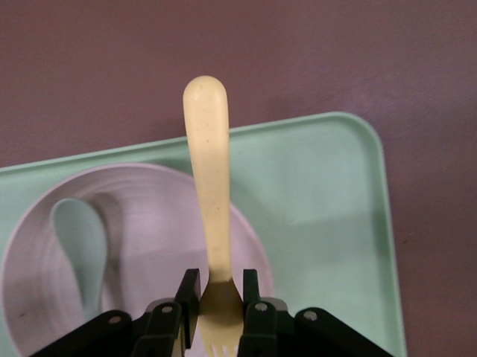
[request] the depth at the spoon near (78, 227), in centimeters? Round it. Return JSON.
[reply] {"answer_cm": 21}
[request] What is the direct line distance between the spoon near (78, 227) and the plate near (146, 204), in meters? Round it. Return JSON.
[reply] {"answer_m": 0.05}
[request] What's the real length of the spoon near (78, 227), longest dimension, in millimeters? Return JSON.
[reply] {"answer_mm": 75}
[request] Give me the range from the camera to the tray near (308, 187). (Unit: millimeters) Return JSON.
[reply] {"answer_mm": 221}
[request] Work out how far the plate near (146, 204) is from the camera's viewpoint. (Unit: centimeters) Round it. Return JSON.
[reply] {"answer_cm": 22}
